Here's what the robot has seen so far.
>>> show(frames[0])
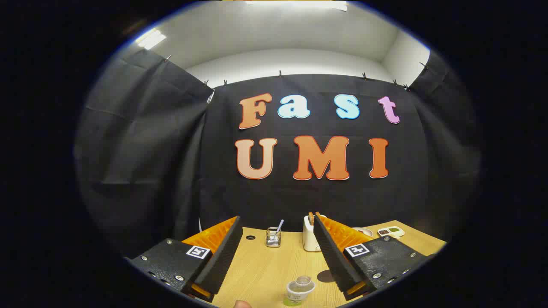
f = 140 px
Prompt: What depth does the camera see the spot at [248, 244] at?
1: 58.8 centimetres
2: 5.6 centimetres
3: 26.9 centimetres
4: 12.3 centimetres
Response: 1

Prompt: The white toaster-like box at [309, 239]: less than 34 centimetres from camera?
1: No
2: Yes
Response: 1

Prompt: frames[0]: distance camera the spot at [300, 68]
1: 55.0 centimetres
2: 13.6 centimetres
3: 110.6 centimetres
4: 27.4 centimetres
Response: 3

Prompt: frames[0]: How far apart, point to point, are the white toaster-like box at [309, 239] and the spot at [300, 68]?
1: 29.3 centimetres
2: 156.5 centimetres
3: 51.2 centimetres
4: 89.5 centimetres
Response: 2

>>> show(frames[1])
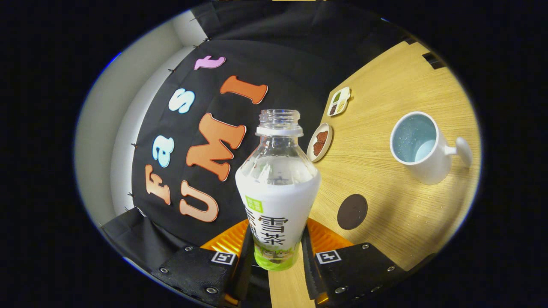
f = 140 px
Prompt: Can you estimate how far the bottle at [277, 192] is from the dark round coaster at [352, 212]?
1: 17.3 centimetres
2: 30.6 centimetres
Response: 2

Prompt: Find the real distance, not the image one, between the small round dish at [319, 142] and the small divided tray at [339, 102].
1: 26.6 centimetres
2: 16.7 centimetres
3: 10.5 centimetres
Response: 1

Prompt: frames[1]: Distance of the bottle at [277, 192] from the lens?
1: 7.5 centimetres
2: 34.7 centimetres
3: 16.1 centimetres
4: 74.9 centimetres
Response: 1

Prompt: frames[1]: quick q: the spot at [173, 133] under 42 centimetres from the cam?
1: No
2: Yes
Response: 1

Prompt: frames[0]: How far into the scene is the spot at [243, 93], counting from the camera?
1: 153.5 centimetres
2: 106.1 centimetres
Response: 2

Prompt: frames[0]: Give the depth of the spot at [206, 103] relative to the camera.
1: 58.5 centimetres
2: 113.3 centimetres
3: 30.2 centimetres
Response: 2

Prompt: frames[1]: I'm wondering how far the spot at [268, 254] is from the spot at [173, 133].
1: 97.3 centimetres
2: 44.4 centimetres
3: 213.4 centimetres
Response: 1

